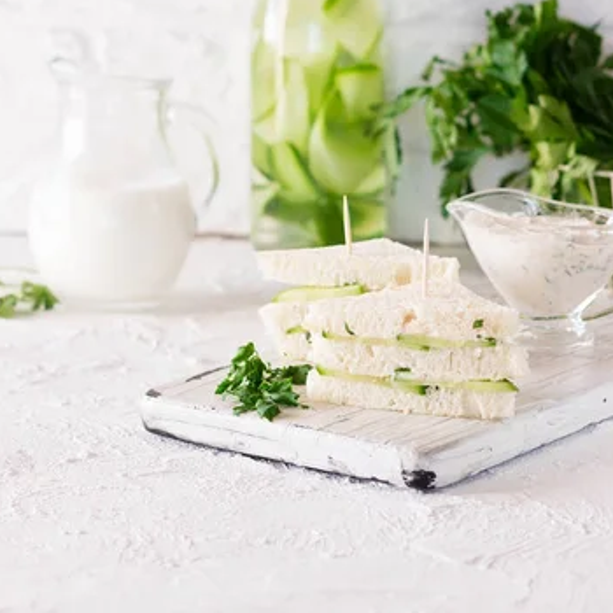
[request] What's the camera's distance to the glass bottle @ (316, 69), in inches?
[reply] 63.4 in
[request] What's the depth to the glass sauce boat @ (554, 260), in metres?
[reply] 1.354 m
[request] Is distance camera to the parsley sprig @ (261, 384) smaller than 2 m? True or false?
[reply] true
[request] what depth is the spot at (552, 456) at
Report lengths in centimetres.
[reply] 119.4 cm
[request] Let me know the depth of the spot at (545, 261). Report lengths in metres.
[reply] 1.357 m
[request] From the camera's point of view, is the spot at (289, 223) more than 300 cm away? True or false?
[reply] false
